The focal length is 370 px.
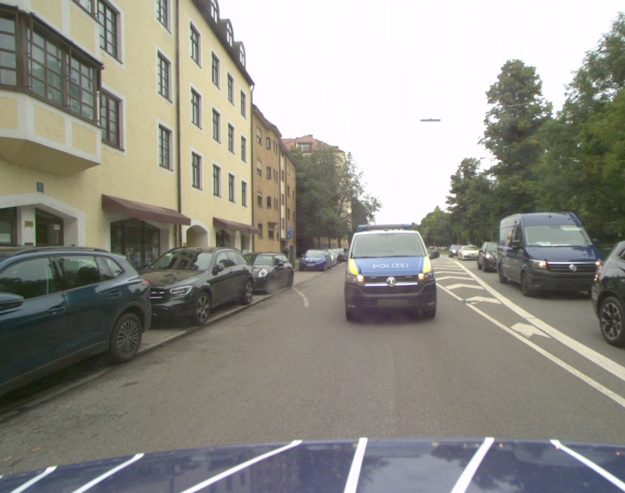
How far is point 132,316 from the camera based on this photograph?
5.81m

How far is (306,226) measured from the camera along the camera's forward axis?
192 feet

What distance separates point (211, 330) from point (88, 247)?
683 cm

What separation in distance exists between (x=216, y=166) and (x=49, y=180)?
12.6 m

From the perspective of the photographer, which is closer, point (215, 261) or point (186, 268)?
point (215, 261)

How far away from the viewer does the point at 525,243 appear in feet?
33.9

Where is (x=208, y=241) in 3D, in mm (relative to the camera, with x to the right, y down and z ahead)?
(-5697, -276, 22296)

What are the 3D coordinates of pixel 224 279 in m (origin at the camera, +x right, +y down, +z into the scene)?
(-2.03, 0.79, 9.42)

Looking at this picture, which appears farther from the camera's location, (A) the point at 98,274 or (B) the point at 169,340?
(B) the point at 169,340

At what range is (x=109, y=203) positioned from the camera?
44.5 ft

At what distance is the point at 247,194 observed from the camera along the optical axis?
97.8 ft

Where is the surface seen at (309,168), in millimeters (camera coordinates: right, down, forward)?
(-64, -11811, 57204)

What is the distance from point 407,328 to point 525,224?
6375 mm

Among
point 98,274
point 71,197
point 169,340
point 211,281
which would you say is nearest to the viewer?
point 98,274

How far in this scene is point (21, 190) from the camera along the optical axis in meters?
10.7

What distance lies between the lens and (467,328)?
22.6ft

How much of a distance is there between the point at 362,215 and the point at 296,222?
1192 centimetres

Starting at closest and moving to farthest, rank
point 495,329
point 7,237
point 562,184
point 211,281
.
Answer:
point 495,329 → point 211,281 → point 7,237 → point 562,184

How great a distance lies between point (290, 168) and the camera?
156ft

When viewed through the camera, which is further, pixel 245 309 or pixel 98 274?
pixel 245 309

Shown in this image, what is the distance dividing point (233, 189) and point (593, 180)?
23.1 m

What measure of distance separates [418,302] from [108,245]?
1138 centimetres

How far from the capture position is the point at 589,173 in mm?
16824
